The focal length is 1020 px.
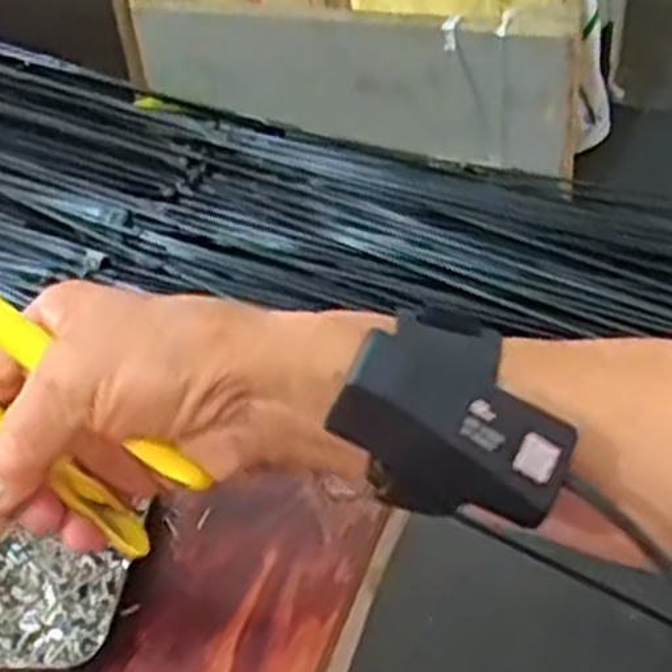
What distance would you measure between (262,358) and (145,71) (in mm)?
364

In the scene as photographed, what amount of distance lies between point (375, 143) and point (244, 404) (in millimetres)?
306

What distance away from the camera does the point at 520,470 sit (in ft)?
0.952

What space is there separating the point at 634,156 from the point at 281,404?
1499 mm

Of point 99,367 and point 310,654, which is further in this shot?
point 310,654

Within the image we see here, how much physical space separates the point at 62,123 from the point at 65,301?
24.0 centimetres

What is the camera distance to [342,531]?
1.351 feet

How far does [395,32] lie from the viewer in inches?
21.59

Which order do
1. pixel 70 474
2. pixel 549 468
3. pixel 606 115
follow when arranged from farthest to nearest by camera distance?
pixel 606 115
pixel 70 474
pixel 549 468

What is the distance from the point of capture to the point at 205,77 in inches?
23.56

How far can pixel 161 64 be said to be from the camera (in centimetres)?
62.2

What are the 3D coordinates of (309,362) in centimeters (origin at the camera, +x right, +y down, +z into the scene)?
(-0.8, 0.8, 33.2)

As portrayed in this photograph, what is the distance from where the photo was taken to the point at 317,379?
33.1cm

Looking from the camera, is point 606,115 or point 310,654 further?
point 606,115

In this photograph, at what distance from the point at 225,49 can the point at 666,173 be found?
4.364 feet

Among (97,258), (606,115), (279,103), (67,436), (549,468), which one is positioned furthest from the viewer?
(606,115)

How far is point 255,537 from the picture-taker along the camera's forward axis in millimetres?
414

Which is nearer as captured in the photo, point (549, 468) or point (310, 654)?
point (549, 468)

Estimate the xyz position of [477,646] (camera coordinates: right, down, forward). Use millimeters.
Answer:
(143, 312, 1048)

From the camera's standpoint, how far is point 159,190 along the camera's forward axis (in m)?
0.515

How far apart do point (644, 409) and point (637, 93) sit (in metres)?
1.892

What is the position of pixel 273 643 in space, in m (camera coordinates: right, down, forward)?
(-0.022, 0.112, 0.383)

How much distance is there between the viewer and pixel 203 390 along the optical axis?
32.3cm
